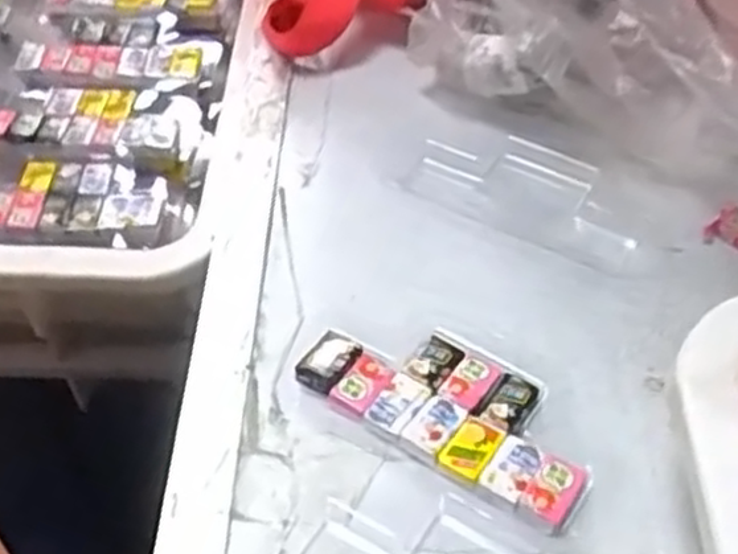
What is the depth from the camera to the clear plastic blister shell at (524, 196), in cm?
43.4
